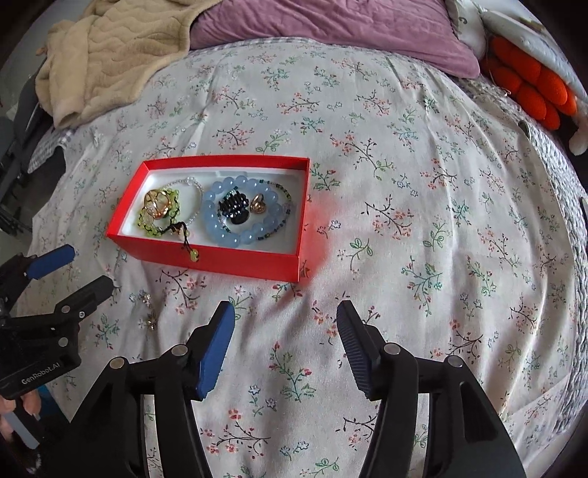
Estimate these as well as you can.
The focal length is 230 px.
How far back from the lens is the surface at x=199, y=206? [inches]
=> 7.6 in.
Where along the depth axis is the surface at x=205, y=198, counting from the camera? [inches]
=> 7.6 in.
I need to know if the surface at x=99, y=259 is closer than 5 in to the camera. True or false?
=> False.
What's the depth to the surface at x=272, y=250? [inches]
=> 6.8 in.
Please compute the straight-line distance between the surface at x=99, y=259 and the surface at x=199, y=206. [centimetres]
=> 16.6 cm.
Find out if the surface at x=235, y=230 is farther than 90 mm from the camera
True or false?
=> True.
